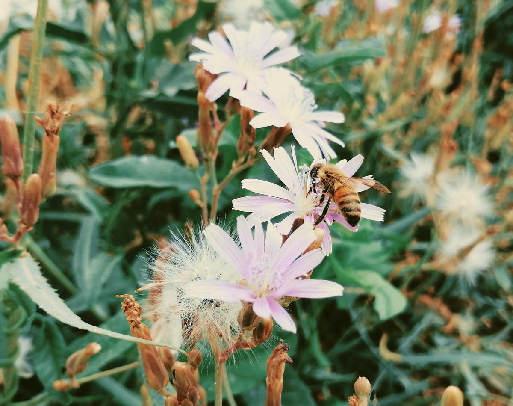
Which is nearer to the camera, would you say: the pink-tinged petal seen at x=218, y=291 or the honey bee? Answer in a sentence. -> Of the pink-tinged petal seen at x=218, y=291 and the honey bee, the lower depth value goes to the pink-tinged petal.
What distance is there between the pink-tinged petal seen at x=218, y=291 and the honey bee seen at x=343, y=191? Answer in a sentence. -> Taking depth into account, the pink-tinged petal seen at x=218, y=291 and the honey bee seen at x=343, y=191 are 41 millimeters apart.
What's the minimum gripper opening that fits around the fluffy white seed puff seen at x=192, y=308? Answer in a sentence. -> Edge to edge, the fluffy white seed puff seen at x=192, y=308 spans 20 millimeters.
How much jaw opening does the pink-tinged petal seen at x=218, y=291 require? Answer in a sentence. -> The true width of the pink-tinged petal seen at x=218, y=291 is 3 millimeters.
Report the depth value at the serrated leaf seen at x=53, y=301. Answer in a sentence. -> The depth of the serrated leaf seen at x=53, y=301 is 126 millimeters.
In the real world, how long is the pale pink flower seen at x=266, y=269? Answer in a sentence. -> In the real world, the longest dimension of the pale pink flower seen at x=266, y=269 is about 27 millimeters.
